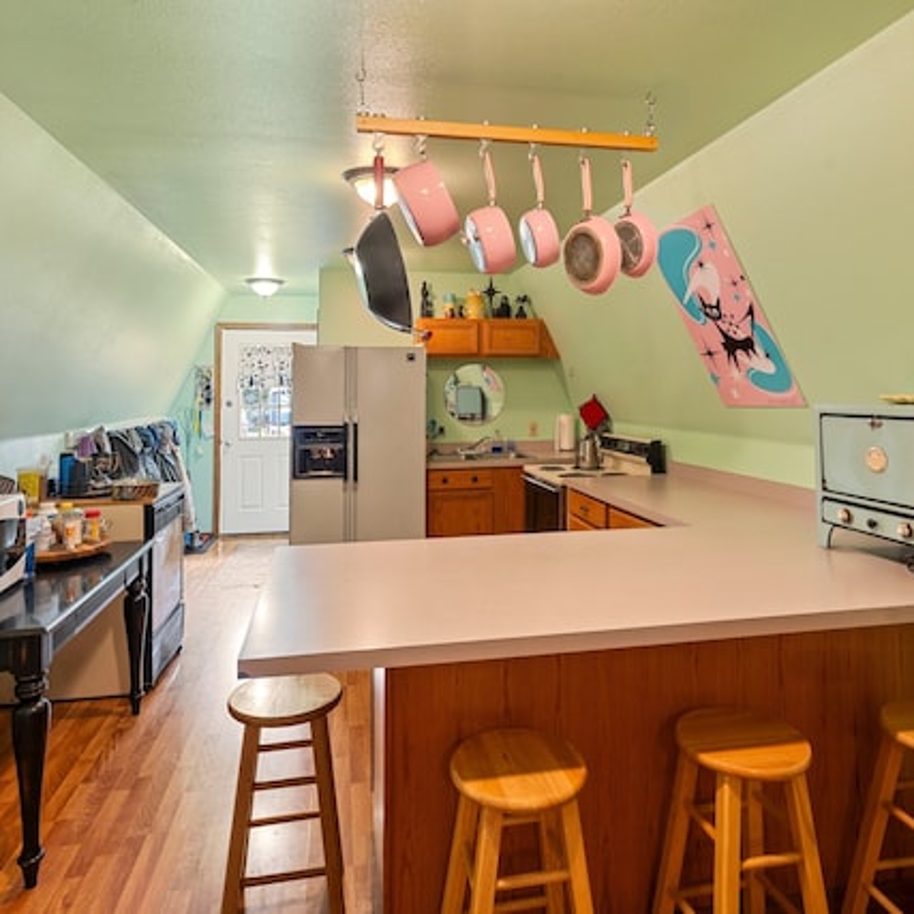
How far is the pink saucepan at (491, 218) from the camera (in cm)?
174.7
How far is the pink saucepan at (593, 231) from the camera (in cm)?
180.1
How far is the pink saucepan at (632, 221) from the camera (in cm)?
186.5
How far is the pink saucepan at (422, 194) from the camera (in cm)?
159.1
